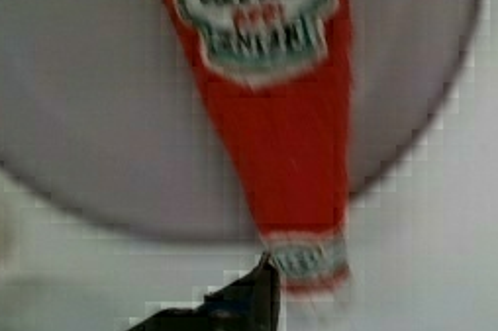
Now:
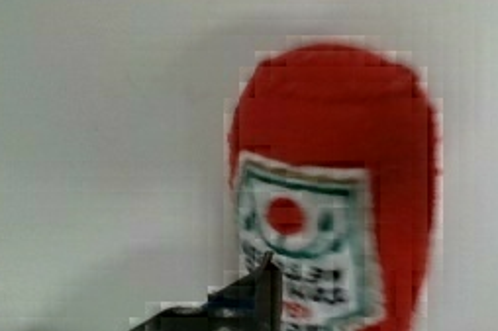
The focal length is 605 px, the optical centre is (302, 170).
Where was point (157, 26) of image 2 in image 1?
out of view
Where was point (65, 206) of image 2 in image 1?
out of view
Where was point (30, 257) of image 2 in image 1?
out of view
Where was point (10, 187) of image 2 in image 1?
out of view
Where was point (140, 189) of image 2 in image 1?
out of view
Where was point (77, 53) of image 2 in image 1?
out of view
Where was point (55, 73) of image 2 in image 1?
out of view
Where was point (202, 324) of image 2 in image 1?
on the gripper
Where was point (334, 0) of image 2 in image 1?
out of view
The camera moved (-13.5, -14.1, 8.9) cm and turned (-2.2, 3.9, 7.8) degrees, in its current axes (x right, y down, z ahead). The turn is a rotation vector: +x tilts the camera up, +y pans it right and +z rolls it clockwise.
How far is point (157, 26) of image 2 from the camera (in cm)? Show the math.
Same point in image 1: out of view, so can't triangulate
Estimated depth: about 22.1 cm
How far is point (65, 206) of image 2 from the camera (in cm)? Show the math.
Same point in image 1: out of view, so can't triangulate
Estimated depth: about 22.3 cm
